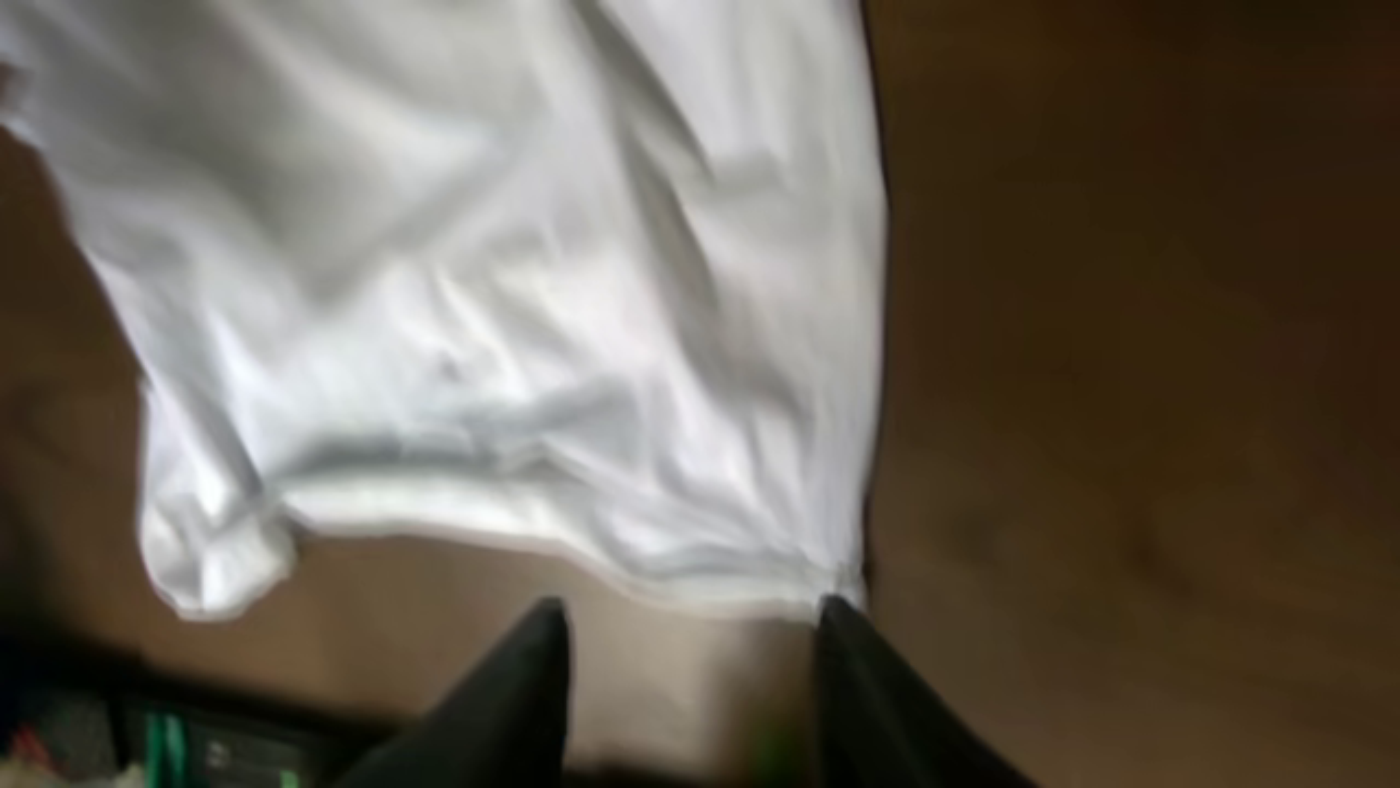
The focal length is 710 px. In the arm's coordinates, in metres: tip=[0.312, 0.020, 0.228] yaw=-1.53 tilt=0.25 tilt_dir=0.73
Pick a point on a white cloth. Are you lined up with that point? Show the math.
White cloth: pixel (477, 228)
Where the gripper would land: (780, 346)
Offset right in the image ≈ -0.144 m
Offset up in the image ≈ 0.051 m
Image right, in the arm's axes = (cos(yaw), sin(yaw)) = (cos(-1.53), sin(-1.53)) = (0.041, -0.999)
Image up, in the arm's axes = (-sin(yaw), cos(yaw)) = (0.999, 0.041)
Move = offset right · image right + offset up · image up = -0.144 · (0.041, -0.999) + 0.051 · (0.999, 0.041) = (0.045, 0.146) m
New position = tip + move = (0.312, 0.020) + (0.045, 0.146) = (0.357, 0.166) m
Distance to move = √(0.045² + 0.146²) = 0.153 m
Lined up (within 0.02 m)? 0.153 ≥ 0.02, so no
